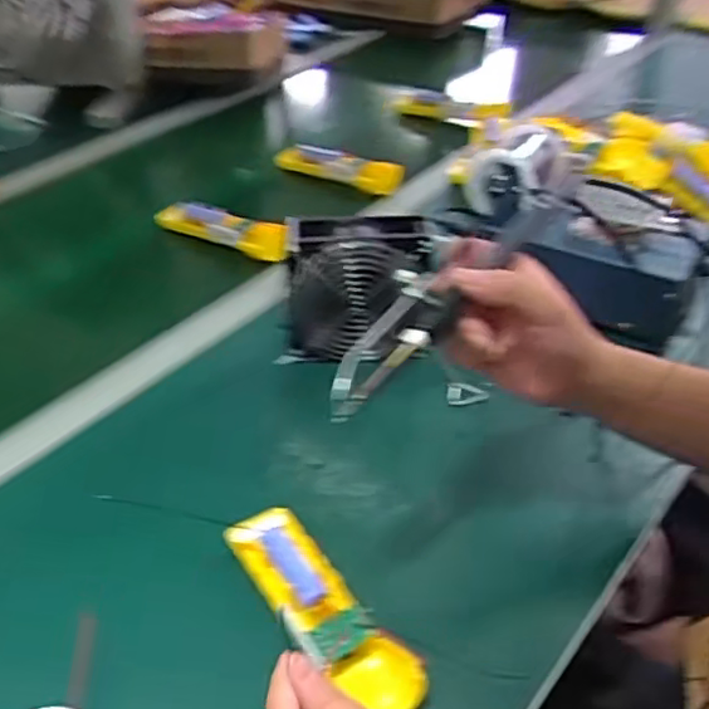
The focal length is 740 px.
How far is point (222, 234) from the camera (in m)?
0.817
